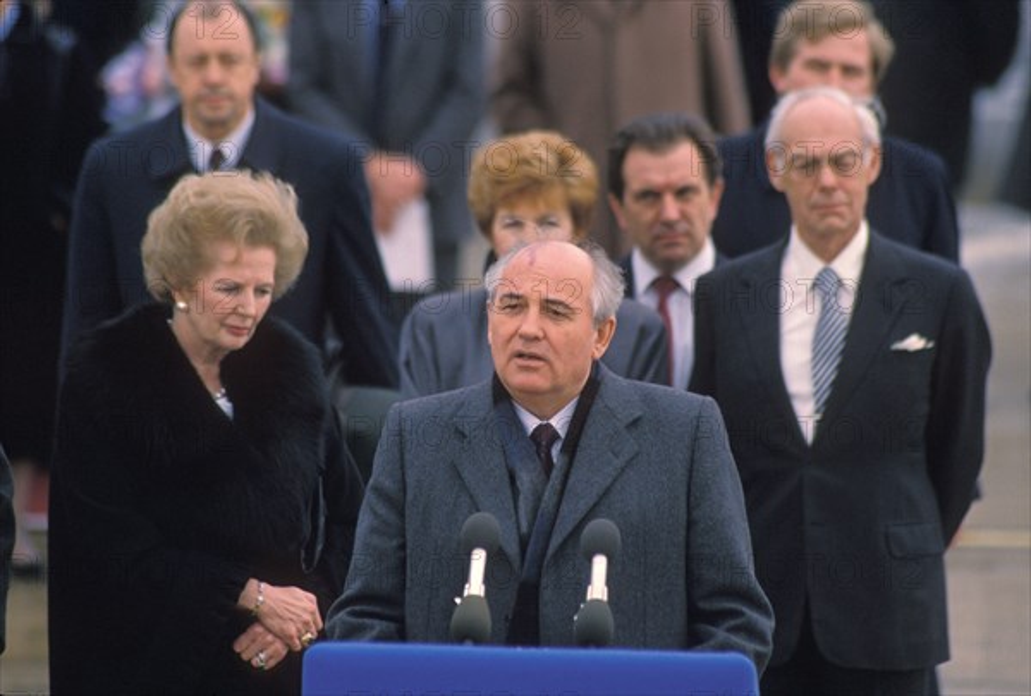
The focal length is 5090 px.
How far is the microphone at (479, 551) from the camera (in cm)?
935.7
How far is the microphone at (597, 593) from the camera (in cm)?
945.7
